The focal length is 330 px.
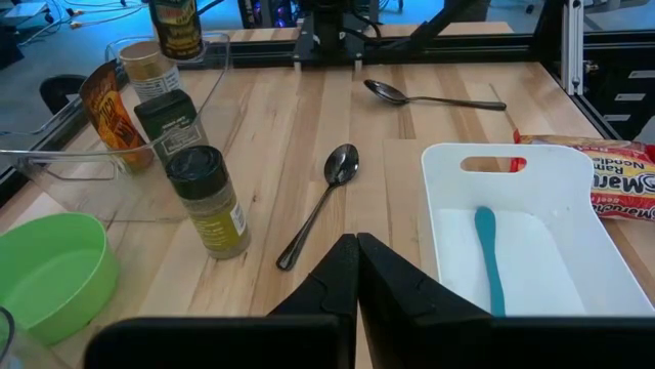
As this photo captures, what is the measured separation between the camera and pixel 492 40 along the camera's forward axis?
1.930 ft

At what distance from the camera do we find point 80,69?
2.738m

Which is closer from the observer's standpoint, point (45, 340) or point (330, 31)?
point (45, 340)

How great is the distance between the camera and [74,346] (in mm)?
266

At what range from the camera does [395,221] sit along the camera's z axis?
33.9 cm

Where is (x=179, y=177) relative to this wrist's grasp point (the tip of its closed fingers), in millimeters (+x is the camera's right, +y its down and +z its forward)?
(-122, -26, 138)

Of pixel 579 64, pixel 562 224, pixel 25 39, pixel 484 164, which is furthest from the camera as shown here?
pixel 25 39

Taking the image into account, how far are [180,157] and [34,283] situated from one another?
200 millimetres

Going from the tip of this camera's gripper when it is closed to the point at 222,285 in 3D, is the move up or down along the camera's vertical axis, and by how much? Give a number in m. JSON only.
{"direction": "down", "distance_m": 0.069}

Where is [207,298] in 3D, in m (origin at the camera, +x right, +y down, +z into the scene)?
(-0.108, 0.098, 0.291)

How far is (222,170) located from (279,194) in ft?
0.392

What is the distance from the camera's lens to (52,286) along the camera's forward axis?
0.998 feet

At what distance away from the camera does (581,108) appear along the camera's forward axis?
459 mm

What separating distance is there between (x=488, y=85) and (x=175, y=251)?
0.499 metres

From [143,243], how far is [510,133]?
1.489 feet

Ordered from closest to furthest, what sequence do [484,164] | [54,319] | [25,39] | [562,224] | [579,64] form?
[54,319], [562,224], [484,164], [579,64], [25,39]

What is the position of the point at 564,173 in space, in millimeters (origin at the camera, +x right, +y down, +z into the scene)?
(208, -12, 290)

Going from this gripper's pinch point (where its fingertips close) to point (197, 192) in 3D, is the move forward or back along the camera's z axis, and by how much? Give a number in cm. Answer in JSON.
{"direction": "forward", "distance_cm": 14.4}

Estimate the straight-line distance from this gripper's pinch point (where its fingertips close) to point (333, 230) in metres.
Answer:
0.228

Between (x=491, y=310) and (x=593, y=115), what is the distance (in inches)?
13.76

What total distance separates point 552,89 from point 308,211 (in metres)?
0.425

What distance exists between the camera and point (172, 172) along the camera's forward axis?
0.251m

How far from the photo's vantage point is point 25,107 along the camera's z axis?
235.4 centimetres

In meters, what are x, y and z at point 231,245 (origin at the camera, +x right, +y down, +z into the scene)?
(-0.091, 0.054, 0.307)

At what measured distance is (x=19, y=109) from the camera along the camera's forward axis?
2.336 meters

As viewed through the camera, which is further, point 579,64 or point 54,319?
point 579,64
